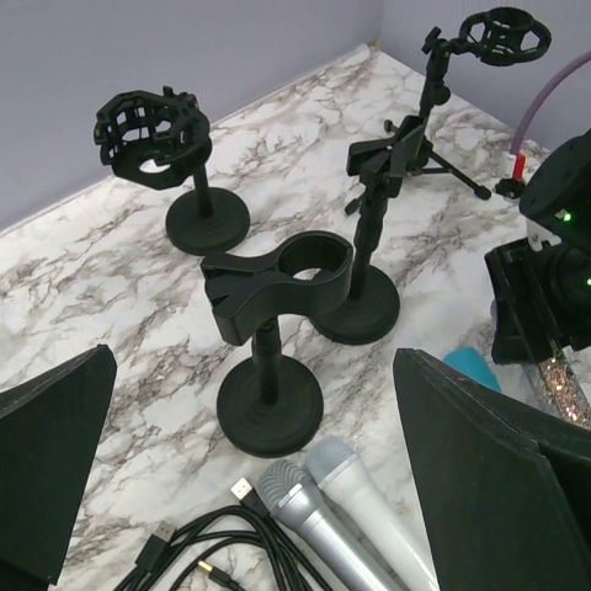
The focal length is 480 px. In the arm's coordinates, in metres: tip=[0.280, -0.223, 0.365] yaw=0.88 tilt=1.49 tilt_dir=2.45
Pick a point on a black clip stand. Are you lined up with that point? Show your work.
Black clip stand: pixel (270, 399)
Going straight down, the gripper lands at: (270, 541)
Error right in the image ≈ -0.001 m
Error up in the image ≈ 0.125 m
Image right, in the arm's axes = (cos(yaw), sin(yaw)) = (cos(0.88), sin(0.88)) = (0.637, 0.771)
Image up, in the arm's axes = (-sin(yaw), cos(yaw)) = (-0.771, 0.637)
Move = error right · image right + error up · image up = -0.001 · (0.637, 0.771) + 0.125 · (-0.771, 0.637) = (-0.097, 0.079) m
Goal = tip + move = (0.280, -0.223) + (-0.097, 0.079) = (0.183, -0.144) m
Distance to move = √((-0.097)² + 0.079²) = 0.125 m
Lined up (within 0.02 m)? 0.125 ≥ 0.02, so no
